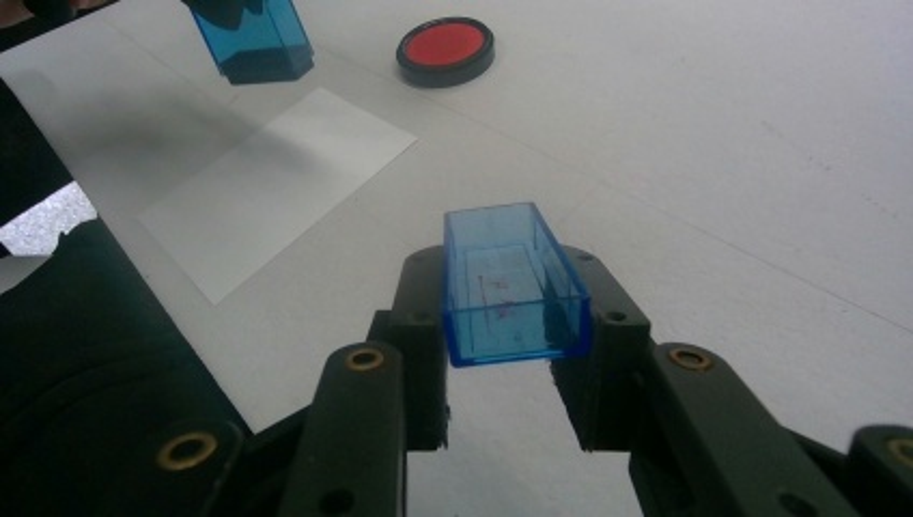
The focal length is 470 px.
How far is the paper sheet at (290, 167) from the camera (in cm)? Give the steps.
Physical size ≈ 14.6 cm
Endpoints: (176, 260), (360, 110)
Size in pixels = √((360 - 176)² + (260 - 110)²) = 237 px
Depth = focal length × physical size / size in pixels = 470 × 14.6 / 237 = 29.0 cm
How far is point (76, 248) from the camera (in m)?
0.302
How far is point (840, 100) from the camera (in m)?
0.250
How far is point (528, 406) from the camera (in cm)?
18.4
